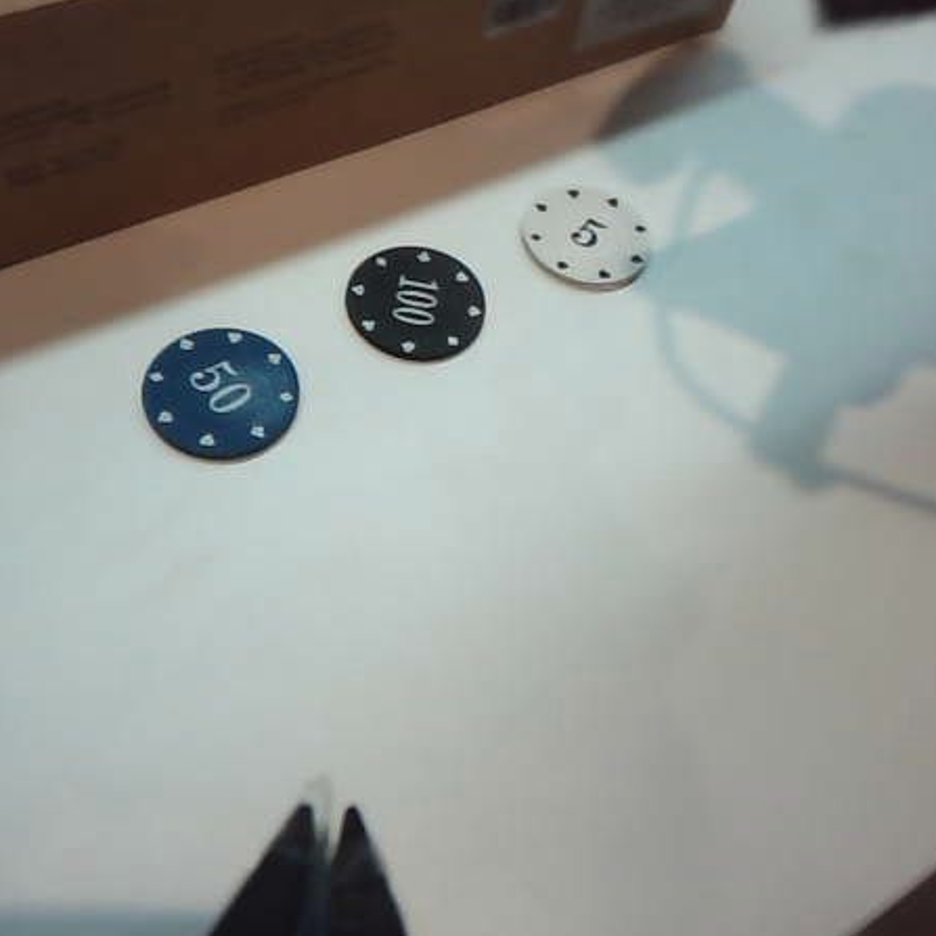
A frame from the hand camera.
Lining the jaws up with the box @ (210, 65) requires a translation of 4.5 cm to the left and 5.0 cm up.
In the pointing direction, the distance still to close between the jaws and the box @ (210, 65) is 19.7 cm.
